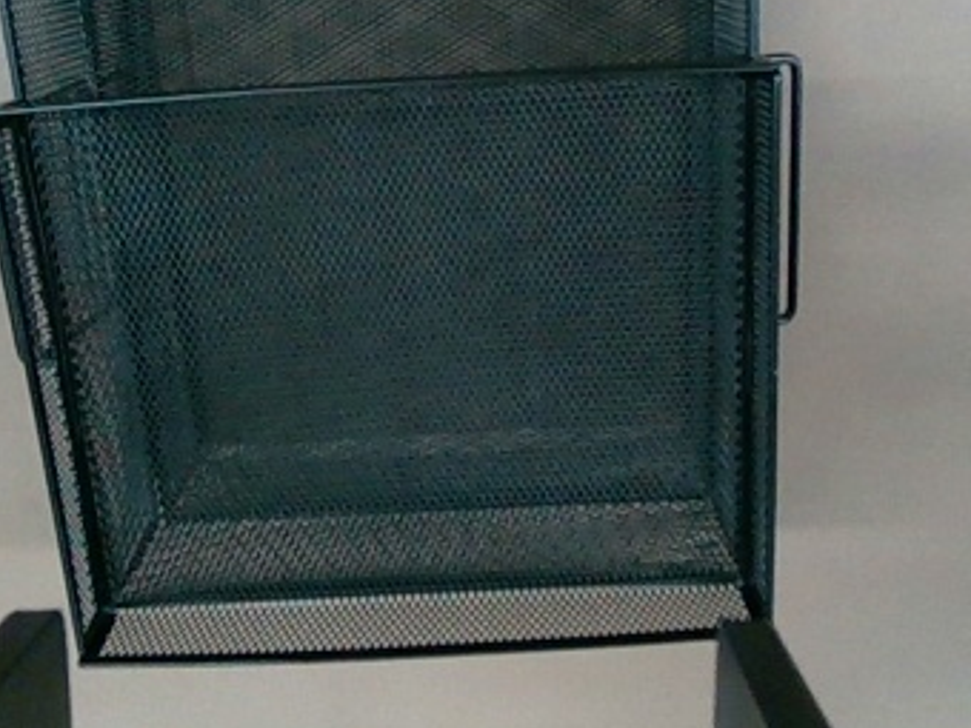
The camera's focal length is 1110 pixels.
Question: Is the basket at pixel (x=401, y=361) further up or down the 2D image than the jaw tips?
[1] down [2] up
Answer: [2] up

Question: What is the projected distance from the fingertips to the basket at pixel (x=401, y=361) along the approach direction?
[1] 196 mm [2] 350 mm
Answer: [2] 350 mm

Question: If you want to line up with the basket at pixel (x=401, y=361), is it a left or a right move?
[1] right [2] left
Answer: [2] left

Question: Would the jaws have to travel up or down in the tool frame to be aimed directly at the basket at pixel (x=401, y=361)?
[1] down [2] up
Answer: [1] down

